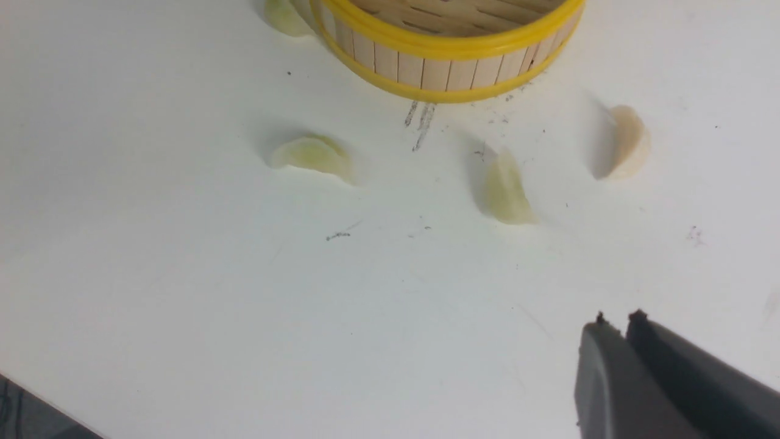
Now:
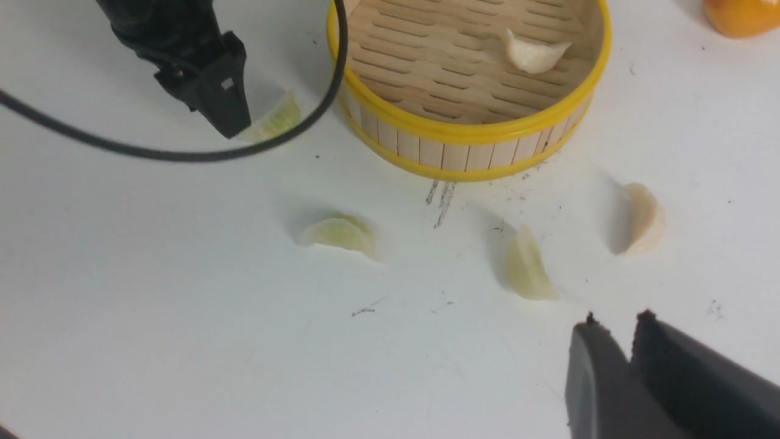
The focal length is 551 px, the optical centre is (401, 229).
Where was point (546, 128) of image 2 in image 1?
[533, 44]
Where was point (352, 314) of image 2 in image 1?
[326, 239]
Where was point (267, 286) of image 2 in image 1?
[237, 209]
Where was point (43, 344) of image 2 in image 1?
[3, 267]
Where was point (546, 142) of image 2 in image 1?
[532, 61]
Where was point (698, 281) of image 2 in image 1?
[680, 207]
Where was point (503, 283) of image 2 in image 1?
[482, 208]
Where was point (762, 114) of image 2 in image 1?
[755, 37]
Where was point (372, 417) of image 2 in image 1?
[347, 340]
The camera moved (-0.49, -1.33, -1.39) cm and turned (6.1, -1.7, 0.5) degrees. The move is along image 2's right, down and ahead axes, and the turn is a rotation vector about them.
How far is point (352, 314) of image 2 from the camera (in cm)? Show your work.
In image 1: (326, 239)
Lens distortion: small
With the camera's turn undone = (326, 239) rotated by (-6.1, 1.7, -0.5) degrees = (342, 298)
Disparity in y = 298 - 314 = -16 px
Pixels from centre = 298 - 229 = 69 px
Depth = (focal length × move down - pixels from centre × move ahead) / disparity = (551 × (-1.33) - 69 × (-1.39)) / (-16) = (-732.83 - (-95.91)) / (-16) = -636.92 / (-16) = 39.8 cm
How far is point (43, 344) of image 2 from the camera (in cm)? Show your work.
In image 1: (3, 267)
Lens distortion: small
With the camera's turn undone = (3, 267) rotated by (-6.1, 1.7, -0.5) degrees = (23, 329)
Disparity in x = 23 - 43 = -20 px
Pixels from centre = 23 - 401 = -378 px
Depth = (focal length × move right - pixels from centre × move ahead) / disparity = (551 × (-0.49) - (-378) × (-1.39)) / (-20) = (-269.99 - 525.42) / (-20) = -795.41 / (-20) = 39.8 cm
